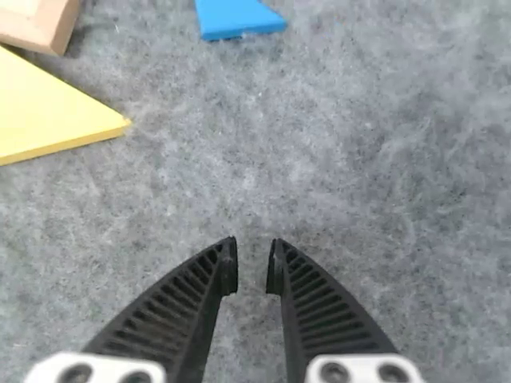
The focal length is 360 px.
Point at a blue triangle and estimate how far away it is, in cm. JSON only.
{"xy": [235, 17], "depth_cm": 14.2}
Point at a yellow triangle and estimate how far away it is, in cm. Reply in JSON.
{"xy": [44, 112], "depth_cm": 13.4}
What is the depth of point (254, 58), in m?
0.15
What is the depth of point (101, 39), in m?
0.14
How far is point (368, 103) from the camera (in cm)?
15.0
